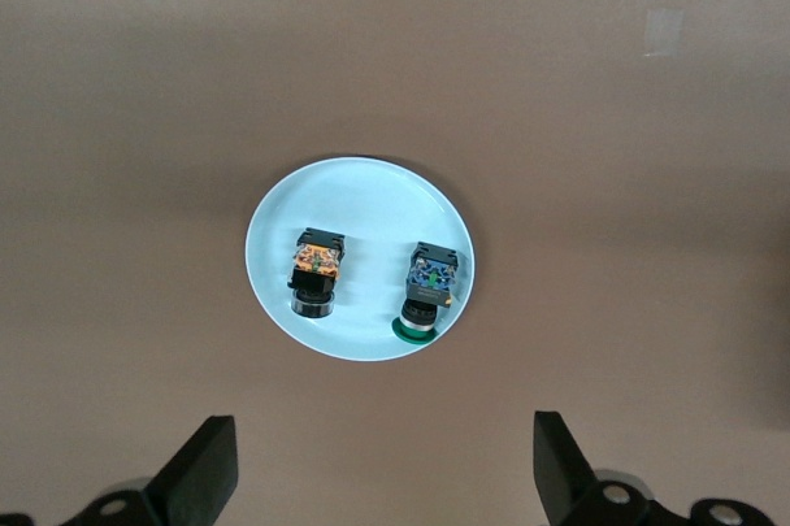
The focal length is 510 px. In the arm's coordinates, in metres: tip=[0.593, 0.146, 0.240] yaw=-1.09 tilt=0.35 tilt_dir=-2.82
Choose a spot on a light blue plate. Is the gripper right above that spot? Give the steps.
Light blue plate: pixel (368, 200)
Going straight down, the gripper lands at: (423, 182)
Offset right in the picture ≈ -0.045 m
Offset up in the picture ≈ -0.019 m
Picture right, in the arm's axes = (cos(yaw), sin(yaw)) = (cos(-1.09), sin(-1.09)) = (0.462, -0.887)
Picture up, in the arm's axes = (-sin(yaw), cos(yaw)) = (0.887, 0.462)
Move = offset right × picture right + offset up × picture up = -0.045 × (0.462, -0.887) + (-0.019) × (0.887, 0.462) = (-0.038, 0.031) m
Target = tip + move = (0.593, 0.146) + (-0.038, 0.031) = (0.555, 0.177) m
Distance to move = √((-0.038)² + 0.031²) = 0.049 m
Lined up (within 0.02 m)? 0.049 ≥ 0.02, so no
